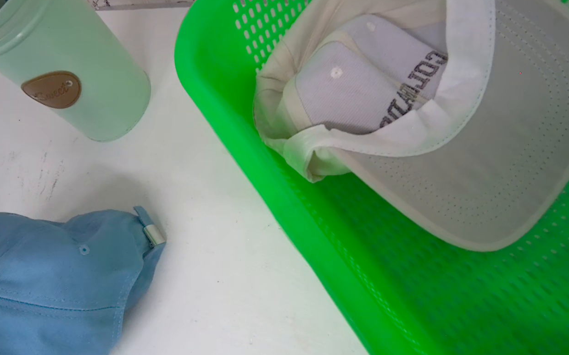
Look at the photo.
Compare the spot at pixel <524, 12> with the spot at pixel <124, 204>: which one is closer to the camera?
Answer:
the spot at pixel <524, 12>
Compare the spot at pixel <120, 177> with the spot at pixel <466, 14>: which one is closer to the camera?
Answer:
the spot at pixel <466, 14>
Between the spot at pixel <192, 251> and the spot at pixel <379, 2>, how far is it?
Answer:
approx. 10.5 inches
Length of the straight line joining the spot at pixel <524, 12> and the spot at pixel <124, 204>?
Answer:
approx. 14.5 inches
